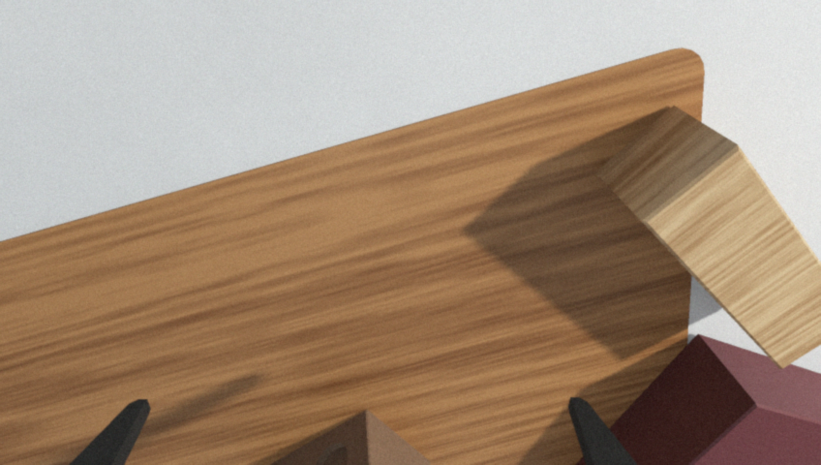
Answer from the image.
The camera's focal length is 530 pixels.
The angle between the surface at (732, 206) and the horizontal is 0 deg.
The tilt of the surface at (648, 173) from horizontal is 90 deg.
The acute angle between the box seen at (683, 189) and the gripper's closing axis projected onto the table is 44 deg.
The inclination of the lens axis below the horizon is 57 deg.
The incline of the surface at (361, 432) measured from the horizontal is 90 deg.
